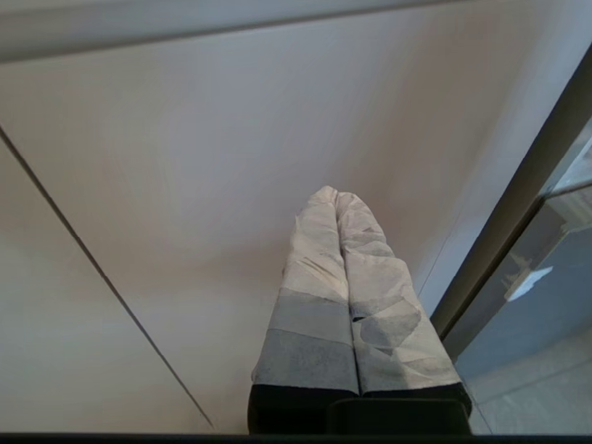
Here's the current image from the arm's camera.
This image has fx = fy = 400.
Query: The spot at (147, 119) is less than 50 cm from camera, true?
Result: yep
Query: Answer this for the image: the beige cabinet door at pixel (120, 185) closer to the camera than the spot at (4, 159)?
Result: nope
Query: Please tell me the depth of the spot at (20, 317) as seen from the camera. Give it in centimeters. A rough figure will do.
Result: 44
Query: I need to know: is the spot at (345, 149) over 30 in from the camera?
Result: nope
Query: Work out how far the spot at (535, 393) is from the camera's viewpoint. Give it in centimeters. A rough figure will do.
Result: 113
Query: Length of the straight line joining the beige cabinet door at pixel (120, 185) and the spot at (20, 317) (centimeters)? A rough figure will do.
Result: 22
